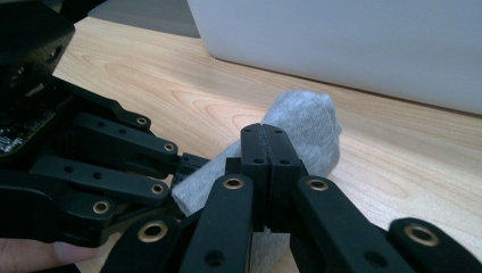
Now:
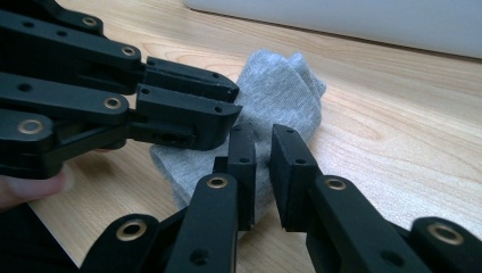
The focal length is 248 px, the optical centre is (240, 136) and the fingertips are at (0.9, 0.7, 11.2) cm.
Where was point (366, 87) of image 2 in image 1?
[390, 142]
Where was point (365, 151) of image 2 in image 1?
[395, 210]
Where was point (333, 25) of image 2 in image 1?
[352, 79]
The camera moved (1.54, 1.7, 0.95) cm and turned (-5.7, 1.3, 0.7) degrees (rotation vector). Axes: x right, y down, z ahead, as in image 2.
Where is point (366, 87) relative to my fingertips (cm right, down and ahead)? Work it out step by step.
In image 1: (390, 142)
Lens distortion: small
With the camera's turn undone = (390, 142) rotated by (5.7, -1.3, -0.7) degrees = (383, 116)
Disparity in y = 116 - 87 = 29 px
Pixels from centre = 116 - 136 = -20 px
Depth = (focal length * move down - pixels from centre * move ahead) / disparity = (248 * 1.7 - (-20) * 0.95) / 29 = (421.6 - (-19)) / 29 = 440.6 / 29 = 15.2 cm
Right of the camera = (x - centre x) * depth / focal length = (366 - 240) * 15.2 / 248 = 7.7 cm
Down from the camera = (y - centre y) * depth / focal length = (87 - 136) * 15.2 / 248 = -3.0 cm
Offset = (right, down, depth) - fingertips = (7.7, -3.0, 15.2) - (0.9, 0.7, 11.2) = (6.8, -3.7, 4.0) cm
If I closed now, would that point be between the fingertips? no
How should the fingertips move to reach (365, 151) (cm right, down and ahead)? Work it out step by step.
In image 1: (395, 210)
Lens distortion: small
With the camera's turn undone = (395, 210) rotated by (5.7, -1.3, -0.7) degrees = (384, 181)
Disparity in y = 181 - 151 = 30 px
Pixels from centre = 181 - 136 = 45 px
Depth = (focal length * move down - pixels from centre * move ahead) / disparity = (248 * 1.7 - 45 * 0.95) / 30 = (421.6 - 42.75) / 30 = 378.85 / 30 = 12.6 cm
Right of the camera = (x - centre x) * depth / focal length = (365 - 240) * 12.6 / 248 = 6.4 cm
Down from the camera = (y - centre y) * depth / focal length = (151 - 136) * 12.6 / 248 = 0.8 cm
Offset = (right, down, depth) - fingertips = (6.4, 0.8, 12.6) - (0.9, 0.7, 11.2) = (5.5, 0.1, 1.4) cm
If I closed now, would that point be between the fingertips? no
